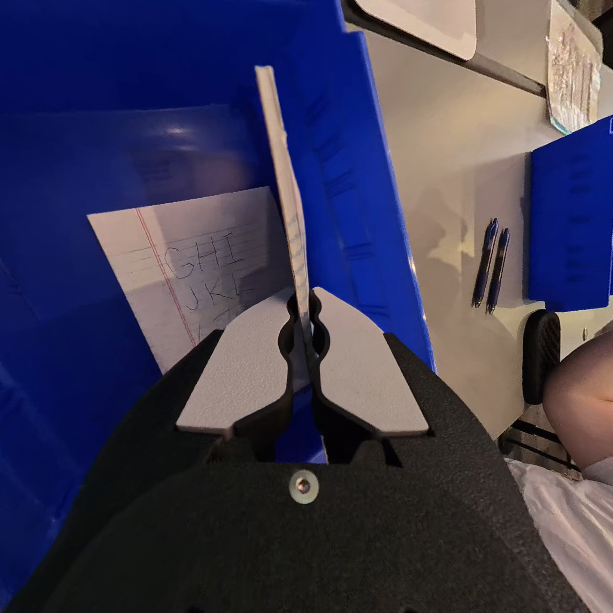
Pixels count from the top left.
If I'm looking through this camera, how far away is the loose written sheet at x=199, y=265 (centimetres)? Answer in a sentence.
Answer: From the lens, the loose written sheet at x=199, y=265 is about 18.9cm away.
How far is the grey table at x=444, y=185 from where the picture was taken (centimetres)? Answer in a sentence.
Answer: The grey table at x=444, y=185 lies at roughly 33.6cm from the camera.
How far into the scene is the blue bin at x=99, y=139, counting from the camera (centimetres)? Answer in a sentence.
Answer: The distance from the camera to the blue bin at x=99, y=139 comes out to 15.7cm.
Tell me: the spot at pixel x=561, y=106 or the spot at pixel x=432, y=87, which is nearer the camera? Answer in a sentence.
Answer: For the spot at pixel x=561, y=106 versus the spot at pixel x=432, y=87, closer to the camera is the spot at pixel x=432, y=87.
How far into the scene is the spot at pixel x=575, y=49, counting from the camera (centimetres)? Answer in a sentence.
Answer: The spot at pixel x=575, y=49 has a depth from the camera of 51.3cm.
Find the distance between the spot at pixel x=98, y=69 and the camera. (Unit: centimetres) Answer in a sentence.
Answer: By my estimate, the spot at pixel x=98, y=69 is 13.4cm from the camera.
I want to know how far the spot at pixel x=497, y=311 is from the camera. (Unit: centimetres) Answer in a sentence.
Answer: The distance from the camera to the spot at pixel x=497, y=311 is 43.1cm.
How much farther into the scene does the spot at pixel x=434, y=89 lie than the spot at pixel x=93, y=444 (centimetres)? Answer in a sentence.
Answer: From the camera, the spot at pixel x=434, y=89 is more distant than the spot at pixel x=93, y=444 by 15.0cm.
